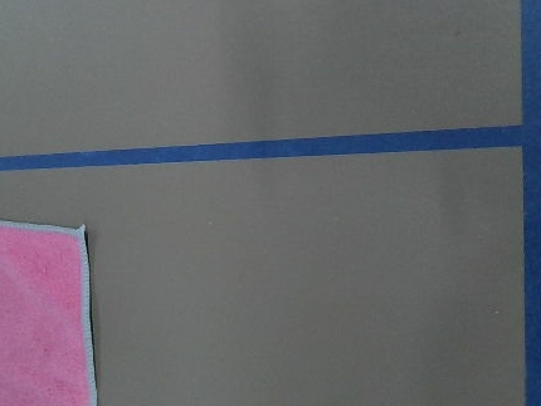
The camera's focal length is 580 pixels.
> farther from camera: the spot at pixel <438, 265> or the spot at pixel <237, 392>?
the spot at pixel <237, 392>
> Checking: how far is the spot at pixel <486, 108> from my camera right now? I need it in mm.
282 mm
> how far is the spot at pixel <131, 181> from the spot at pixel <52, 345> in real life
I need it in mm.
131 mm
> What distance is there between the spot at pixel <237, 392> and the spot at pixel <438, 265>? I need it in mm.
143 mm
